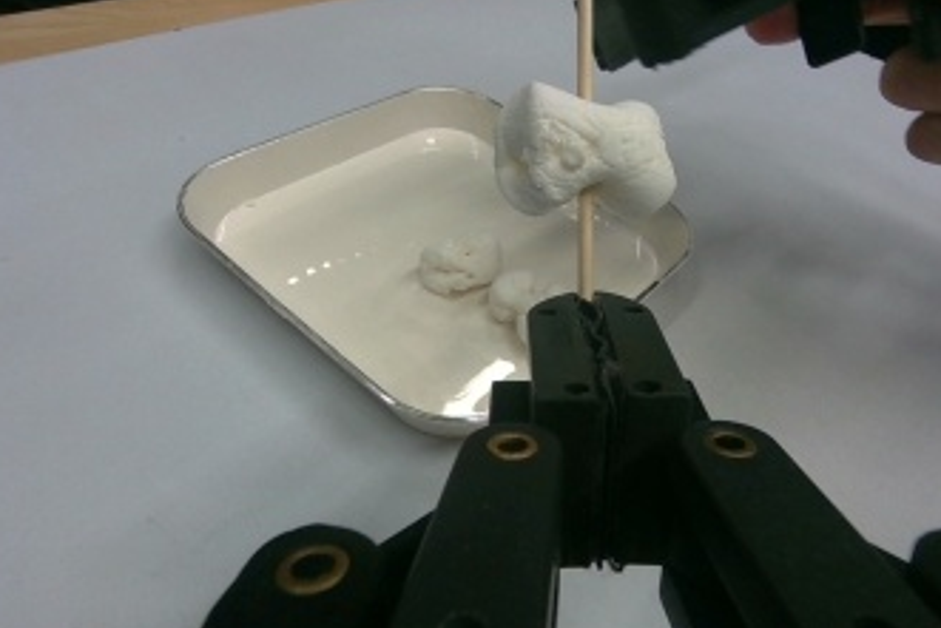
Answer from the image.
Need the white marshmallow near column 461, row 262's length. Write numbers in words. -> three centimetres
With the gripper opened to 3 centimetres, will the white marshmallow near column 461, row 262 fit between the fingers? -> yes
Checking: how far is the tray from my camera right now? Write numbers in words. -> twenty-five centimetres
